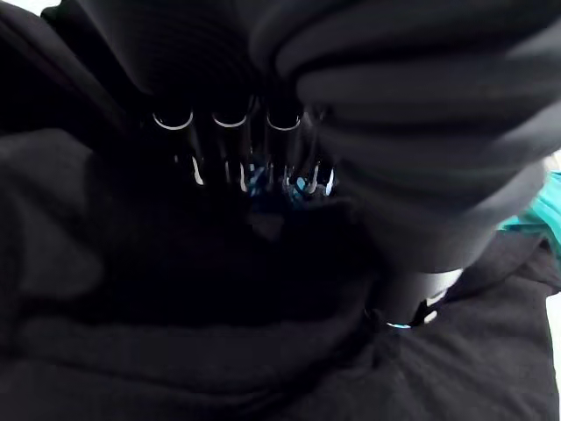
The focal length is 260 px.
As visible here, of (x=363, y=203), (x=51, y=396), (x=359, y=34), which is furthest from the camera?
(x=51, y=396)

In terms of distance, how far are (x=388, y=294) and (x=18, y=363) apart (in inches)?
5.78

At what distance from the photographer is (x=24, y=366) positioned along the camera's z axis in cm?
10.1

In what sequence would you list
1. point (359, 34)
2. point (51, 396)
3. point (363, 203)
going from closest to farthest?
1. point (359, 34)
2. point (363, 203)
3. point (51, 396)

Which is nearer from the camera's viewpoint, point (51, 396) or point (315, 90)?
point (315, 90)

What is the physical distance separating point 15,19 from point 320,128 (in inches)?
4.64

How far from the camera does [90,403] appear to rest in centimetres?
9.8

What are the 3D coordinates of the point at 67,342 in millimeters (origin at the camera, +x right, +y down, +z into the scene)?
(-87, 49, 105)

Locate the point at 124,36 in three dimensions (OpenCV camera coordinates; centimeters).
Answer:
(-3.7, -4.2, 6.1)

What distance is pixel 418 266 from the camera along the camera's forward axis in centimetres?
8.7

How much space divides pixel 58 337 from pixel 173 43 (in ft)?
0.384

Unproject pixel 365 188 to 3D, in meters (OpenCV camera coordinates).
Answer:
(0.020, -0.008, 0.068)

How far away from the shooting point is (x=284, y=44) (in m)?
0.052

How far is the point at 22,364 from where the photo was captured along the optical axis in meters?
0.101

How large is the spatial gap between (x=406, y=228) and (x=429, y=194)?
0.045 ft

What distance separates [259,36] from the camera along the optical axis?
5.4 cm

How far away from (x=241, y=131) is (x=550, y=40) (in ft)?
0.243

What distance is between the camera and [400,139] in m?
0.051

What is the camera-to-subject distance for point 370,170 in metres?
0.062

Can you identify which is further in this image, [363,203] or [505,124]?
[363,203]

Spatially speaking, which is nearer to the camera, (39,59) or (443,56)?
(443,56)

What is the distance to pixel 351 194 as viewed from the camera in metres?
0.078

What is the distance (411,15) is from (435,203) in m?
0.038
